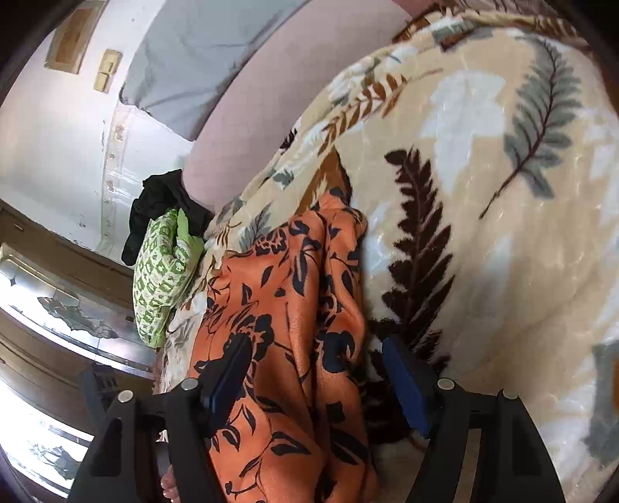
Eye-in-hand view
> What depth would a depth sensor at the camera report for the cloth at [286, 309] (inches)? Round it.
5 inches.
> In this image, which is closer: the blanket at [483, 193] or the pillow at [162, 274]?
The blanket.
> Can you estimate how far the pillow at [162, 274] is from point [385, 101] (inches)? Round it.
24 inches.
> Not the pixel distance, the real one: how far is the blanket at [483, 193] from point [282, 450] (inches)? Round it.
7 inches.
